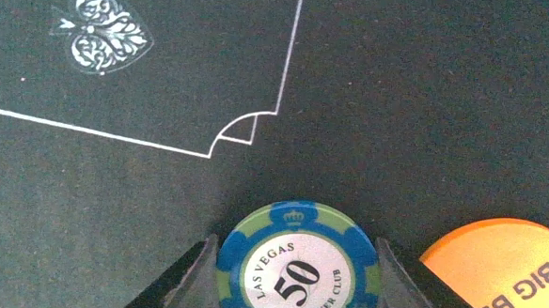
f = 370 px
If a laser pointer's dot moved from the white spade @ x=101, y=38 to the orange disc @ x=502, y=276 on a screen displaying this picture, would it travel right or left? right
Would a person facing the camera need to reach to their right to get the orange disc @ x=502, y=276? no
